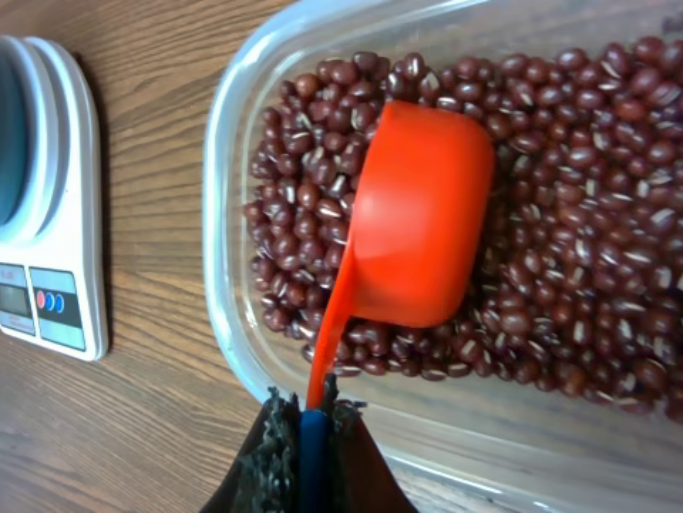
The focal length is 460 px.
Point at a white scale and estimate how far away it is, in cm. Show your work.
Position in the image: (44, 250)
Opposite edges: (36, 39), (48, 348)
Span in the image = sqrt((48 - 36)**2 + (348 - 39)**2) = 309 px
Actual span ~ 21.3 cm
Distance from the camera = focal length * actual span / span in the image = 460 * 21.3 / 309 = 31.7 cm
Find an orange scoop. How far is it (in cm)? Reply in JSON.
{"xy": [430, 158], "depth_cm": 10.8}
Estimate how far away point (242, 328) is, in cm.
14.3
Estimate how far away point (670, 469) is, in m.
0.138
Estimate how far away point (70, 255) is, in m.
0.298
